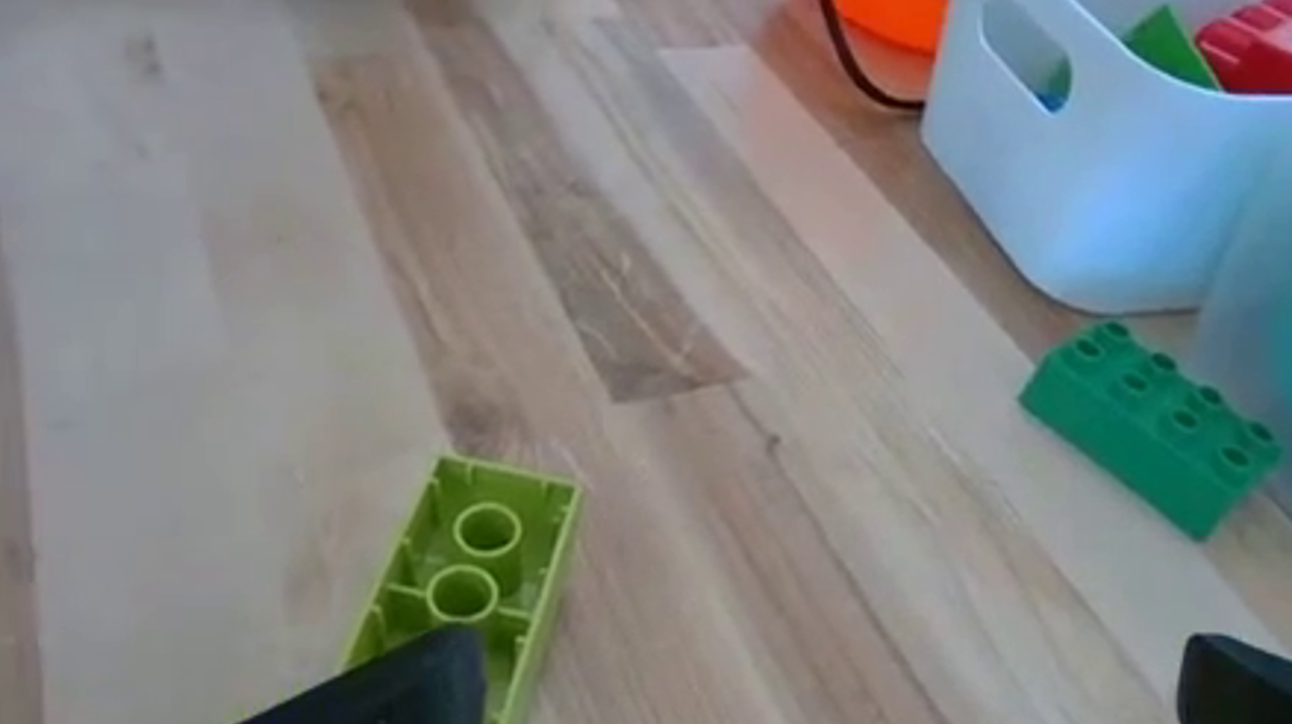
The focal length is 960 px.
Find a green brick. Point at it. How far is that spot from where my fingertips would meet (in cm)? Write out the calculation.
Where the fingertips would meet: at (841, 666), depth ≈ 10.9 cm
Green brick: at (1155, 428), depth ≈ 25.8 cm
Forward = object depth − fingertip depth = 25.8 − 10.9 = 14.9 cm
Right of the fingertips ≈ 9.9 cm
Down from the fingertips ≈ -3.9 cm
Distance = √(forward² + right² + down²) = √(14.9² + 9.9² + (-3.9)²) = 18.3 cm
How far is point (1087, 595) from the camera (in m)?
0.240
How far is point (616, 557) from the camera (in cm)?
22.1
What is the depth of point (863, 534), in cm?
23.9
